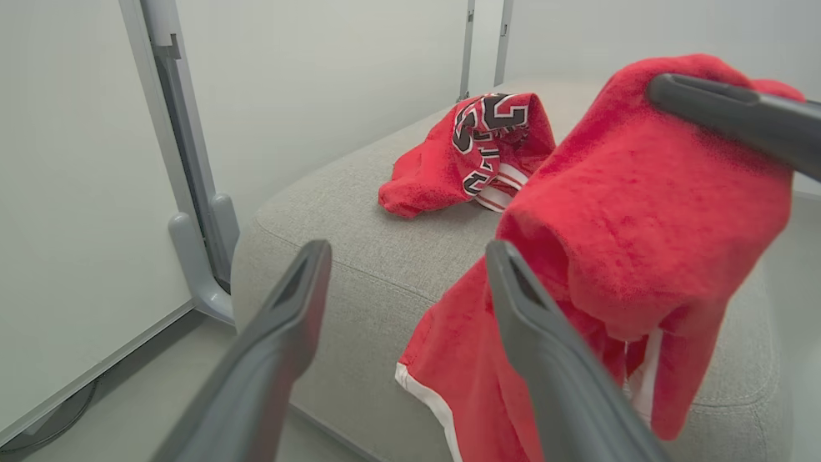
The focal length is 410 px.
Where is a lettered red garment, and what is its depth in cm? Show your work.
Location: (486, 147)
Opposite edges: (423, 211), (539, 101)
Size in the image = sqrt((539 - 423)^2 + (211 - 101)^2) = 160 px
Actual size ≈ 14.3 cm
Depth = focal length * actual size / size in the image = 410 * 14.3 / 160 = 36.6 cm
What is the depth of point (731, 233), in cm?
12.2
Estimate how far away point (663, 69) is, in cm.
13.7
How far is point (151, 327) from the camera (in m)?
0.647
